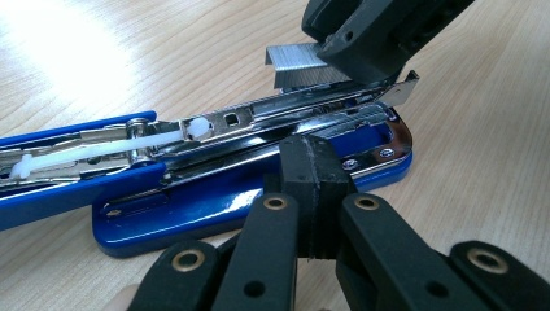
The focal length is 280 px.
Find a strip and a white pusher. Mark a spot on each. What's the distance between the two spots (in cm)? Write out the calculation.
Strip: at (301, 66), depth ≈ 9.1 cm
White pusher: at (197, 127), depth ≈ 9.6 cm
Offset across the image ≈ 4.0 cm
Depth offset = 9.6 - 9.1 = 0.5 cm
Distance = √(offset across the image² + depth offset²) = √(4.0² + 0.5²) = 4.0 cm
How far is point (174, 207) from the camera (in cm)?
10.3
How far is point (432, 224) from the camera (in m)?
0.12
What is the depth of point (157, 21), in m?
0.18
